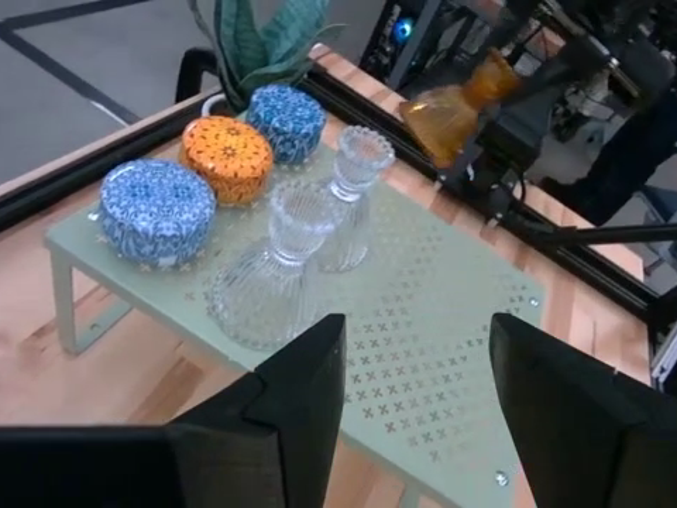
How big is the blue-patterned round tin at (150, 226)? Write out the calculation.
Actual size ≈ 6.4 cm
Edge pixels: (142, 263), (167, 161)
Apparent size = √((167 - 142)² + (263 - 161)²) = 105 px
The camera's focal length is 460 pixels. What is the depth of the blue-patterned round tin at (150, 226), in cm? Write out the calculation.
Depth = focal length × actual size / apparent size = 460 × 6.4 / 105 = 28.0 cm
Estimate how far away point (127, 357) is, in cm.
39.0
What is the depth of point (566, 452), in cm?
7.2
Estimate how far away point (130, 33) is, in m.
2.12
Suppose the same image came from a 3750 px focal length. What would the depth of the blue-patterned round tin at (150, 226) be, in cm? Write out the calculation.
Depth = focal length × actual size / apparent size = 3750 × 6.4 / 105 = 228.6 cm
